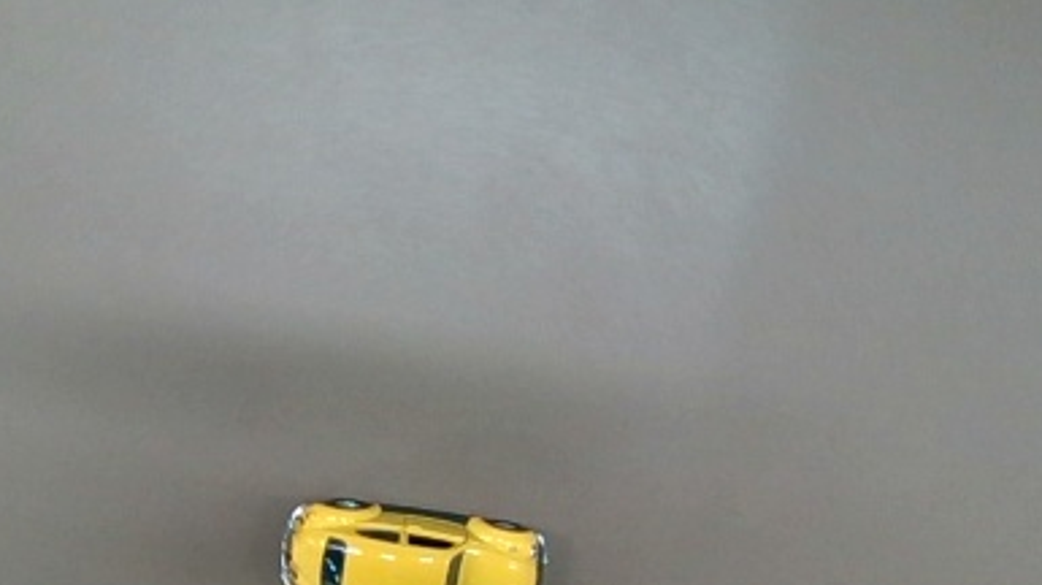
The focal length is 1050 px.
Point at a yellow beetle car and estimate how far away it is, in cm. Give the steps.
Position in the image: (410, 567)
Edges: (281, 548), (539, 584)
Apparent span = √((539 - 281)² + (584 - 548)²) = 260 px
True span ≈ 11.1 cm
Distance from the camera = focal length × true span / apparent span = 1050 × 11.1 / 260 = 44.8 cm
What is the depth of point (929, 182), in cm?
44.0
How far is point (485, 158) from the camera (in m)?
0.439
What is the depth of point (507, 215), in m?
0.443
